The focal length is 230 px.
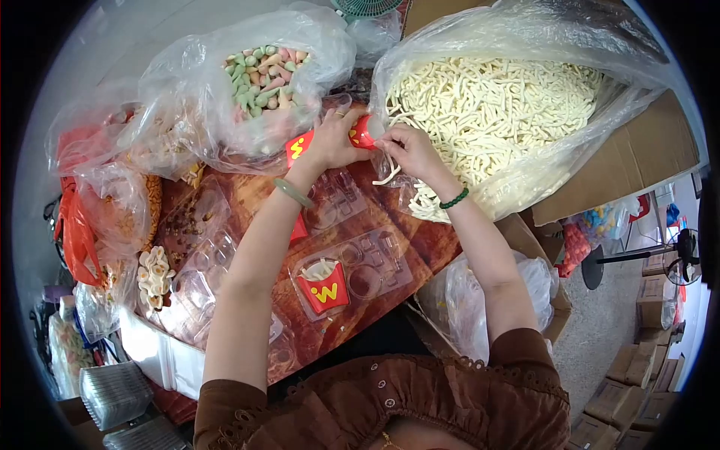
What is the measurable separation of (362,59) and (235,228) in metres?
0.443

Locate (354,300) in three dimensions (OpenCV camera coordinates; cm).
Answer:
(-2.0, 12.7, 40.2)

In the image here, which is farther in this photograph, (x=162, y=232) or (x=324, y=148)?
(x=162, y=232)

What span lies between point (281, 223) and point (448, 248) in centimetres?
31.0

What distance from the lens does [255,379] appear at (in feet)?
0.641

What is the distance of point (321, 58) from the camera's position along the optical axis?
0.353 m

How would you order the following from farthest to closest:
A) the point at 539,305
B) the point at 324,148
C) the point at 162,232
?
1. the point at 539,305
2. the point at 162,232
3. the point at 324,148

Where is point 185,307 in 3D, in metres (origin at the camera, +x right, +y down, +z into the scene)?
(-0.395, 0.170, 0.367)

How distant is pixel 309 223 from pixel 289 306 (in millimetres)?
157

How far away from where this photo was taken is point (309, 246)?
1.340 feet

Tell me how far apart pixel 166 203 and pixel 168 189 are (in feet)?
0.123

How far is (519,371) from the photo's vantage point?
174mm

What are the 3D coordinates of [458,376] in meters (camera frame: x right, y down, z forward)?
(0.104, 0.165, 0.205)

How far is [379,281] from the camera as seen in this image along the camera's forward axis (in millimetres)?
405

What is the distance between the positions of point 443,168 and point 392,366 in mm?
292

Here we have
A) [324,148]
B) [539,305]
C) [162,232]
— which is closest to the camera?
[324,148]

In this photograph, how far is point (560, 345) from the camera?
1.085m

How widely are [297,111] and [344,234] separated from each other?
0.881ft

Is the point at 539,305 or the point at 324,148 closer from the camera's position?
the point at 324,148

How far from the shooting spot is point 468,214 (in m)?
0.335

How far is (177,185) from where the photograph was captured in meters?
0.413

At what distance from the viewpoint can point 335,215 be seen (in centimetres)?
41.7

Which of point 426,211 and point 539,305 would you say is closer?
point 426,211
